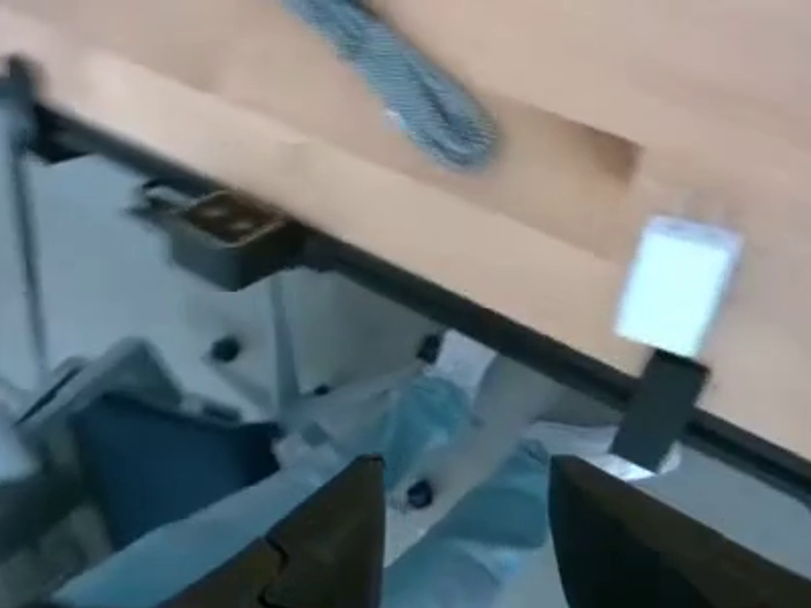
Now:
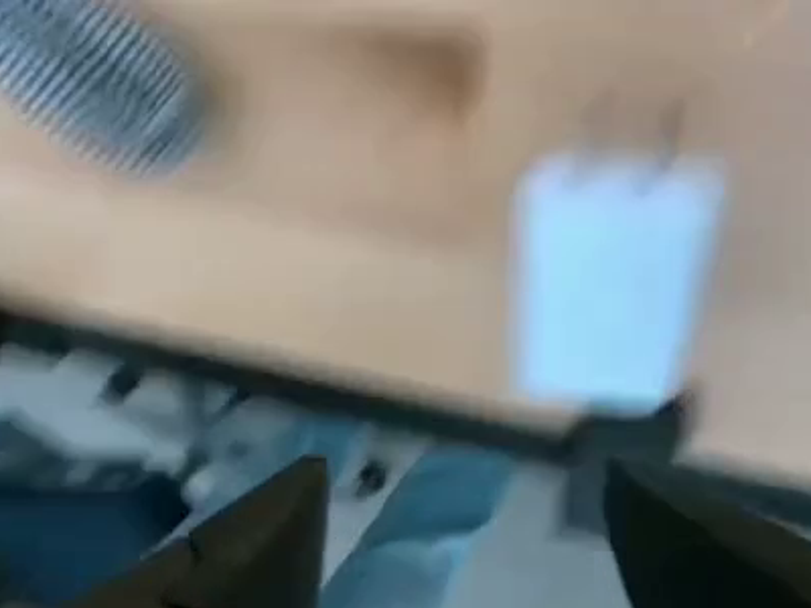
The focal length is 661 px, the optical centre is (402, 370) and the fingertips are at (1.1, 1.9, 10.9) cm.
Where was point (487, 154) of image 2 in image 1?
[630, 208]
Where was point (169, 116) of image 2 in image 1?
[481, 150]
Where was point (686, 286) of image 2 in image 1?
[714, 293]
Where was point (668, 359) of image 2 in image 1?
[695, 342]
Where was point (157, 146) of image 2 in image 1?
[460, 164]
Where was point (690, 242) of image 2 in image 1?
[720, 271]
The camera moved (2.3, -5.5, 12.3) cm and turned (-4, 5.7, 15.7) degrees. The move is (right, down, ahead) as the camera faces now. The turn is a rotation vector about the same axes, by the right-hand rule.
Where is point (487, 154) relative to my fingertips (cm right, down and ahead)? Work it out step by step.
Match in image 1: (630, 208)
Lens distortion: small
Corrected for the turn = (630, 208) rotated by (4, -5.7, -15.7) degrees = (506, 116)
Shift in y = 116 − 154 = -38 px
Pixels from centre = 116 − 370 = -254 px
Depth = (focal length × move down − pixels from centre × move ahead) / shift = (661 × (-5.5) − (-254) × 12.3) / (-38) = (-3635.5 − (-3124.2)) / (-38) = -511.3 / (-38) = 13.5 cm
Right of the camera = (x − centre x) × depth / focal length = (487 − 402) × 13.5 / 661 = 1.7 cm
Down from the camera = (y − centre y) × depth / focal length = (154 − 370) × 13.5 / 661 = -4.4 cm
Offset = (right, down, depth) − fingertips = (1.7, -4.4, 13.5) − (1.1, 1.9, 10.9) = (0.6, -6.3, 2.6) cm
Would the fingertips close on that exact spot? no
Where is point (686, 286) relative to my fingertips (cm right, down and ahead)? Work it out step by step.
Match in image 1: (714, 293)
Lens distortion: small
Corrected for the turn = (714, 293) rotated by (4, -5.7, -15.7) degrees = (604, 179)
Shift in y = 179 − 286 = -107 px
Pixels from centre = 179 − 370 = -191 px
Depth = (focal length × move down − pixels from centre × move ahead) / shift = (661 × (-5.5) − (-191) × 12.3) / (-107) = (-3635.5 − (-2349.3)) / (-107) = -1286.2 / (-107) = 12.0 cm
Right of the camera = (x − centre x) × depth / focal length = (686 − 402) × 12.0 / 661 = 5.2 cm
Down from the camera = (y − centre y) × depth / focal length = (286 − 370) × 12.0 / 661 = -1.5 cm
Offset = (right, down, depth) − fingertips = (5.2, -1.5, 12.0) − (1.1, 1.9, 10.9) = (4.1, -3.4, 1.1) cm
Would the fingertips close on that exact spot? no
